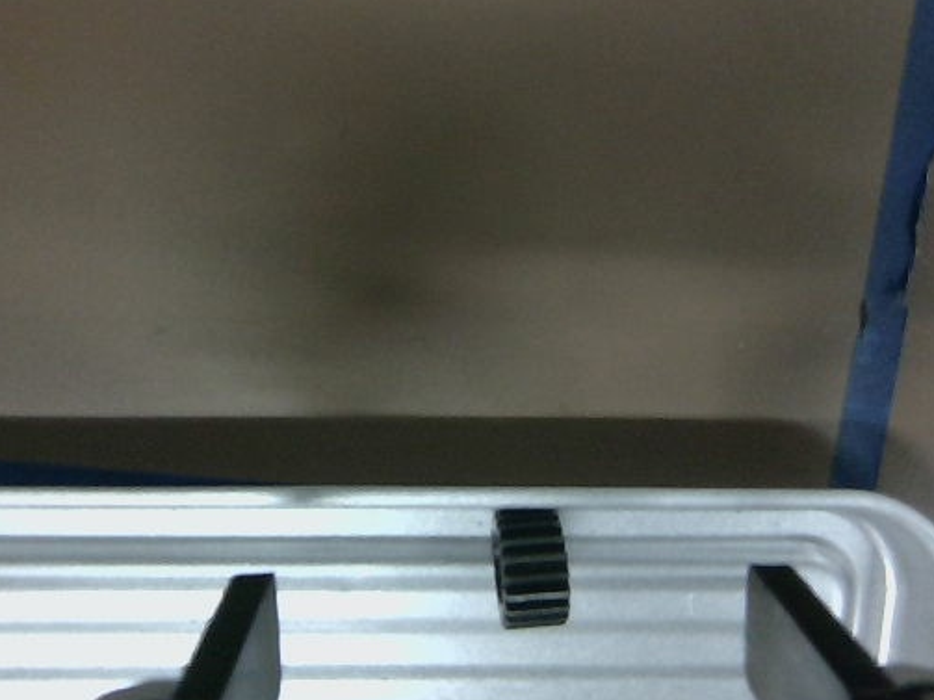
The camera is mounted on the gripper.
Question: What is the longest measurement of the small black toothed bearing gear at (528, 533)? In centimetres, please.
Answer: Around 2.2 centimetres.

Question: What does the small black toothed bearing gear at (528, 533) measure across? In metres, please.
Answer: Around 0.014 metres.

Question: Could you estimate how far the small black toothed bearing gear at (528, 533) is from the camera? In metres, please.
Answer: Around 0.166 metres.

